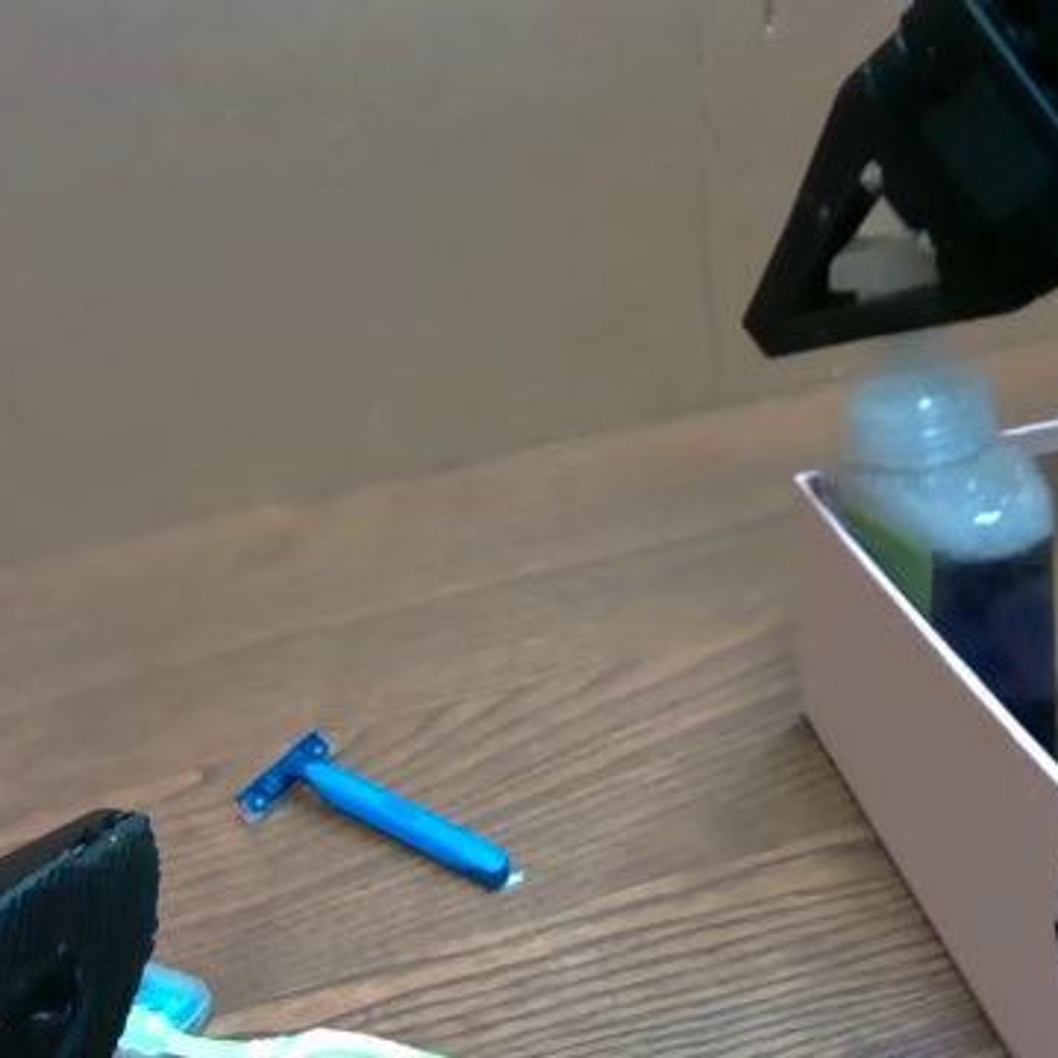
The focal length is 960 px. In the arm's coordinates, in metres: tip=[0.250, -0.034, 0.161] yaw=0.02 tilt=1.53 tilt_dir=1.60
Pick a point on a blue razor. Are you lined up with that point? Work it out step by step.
Blue razor: pixel (357, 797)
Where the gripper would land if it went straight down: below the image
Offset right in the image ≈ -0.108 m
Offset up in the image ≈ 0.184 m
Image right, in the arm's axes = (cos(yaw), sin(yaw)) = (cos(0.02), sin(0.02)) = (1.000, 0.020)
Image up, in the arm's axes = (-sin(yaw), cos(yaw)) = (-0.020, 1.000)
Move = offset right × image right + offset up × image up = -0.108 × (1.000, 0.020) + 0.184 × (-0.020, 1.000) = (-0.112, 0.182) m
New position = tip + move = (0.250, -0.034) + (-0.112, 0.182) = (0.138, 0.148) m
Distance to move = √((-0.112)² + 0.182²) = 0.214 m
Lined up (within 0.02 m)? 0.214 ≥ 0.02, so no
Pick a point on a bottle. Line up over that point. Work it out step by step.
Bottle: pixel (944, 498)
Where the gripper would land if it went straight down: below the image
Offset right in the image ≈ 0.090 m
Offset up in the image ≈ 0.174 m
Image right, in the arm's axes = (cos(yaw), sin(yaw)) = (cos(0.02), sin(0.02)) = (1.000, 0.020)
Image up, in the arm's axes = (-sin(yaw), cos(yaw)) = (-0.020, 1.000)
Move = offset right × image right + offset up × image up = 0.090 × (1.000, 0.020) + 0.174 × (-0.020, 1.000) = (0.087, 0.176) m
New position = tip + move = (0.250, -0.034) + (0.087, 0.176) = (0.337, 0.142) m
Distance to move = √(0.087² + 0.176²) = 0.196 m
Lined up before the move (within 0.02 m)? 0.196 ≥ 0.02, so no
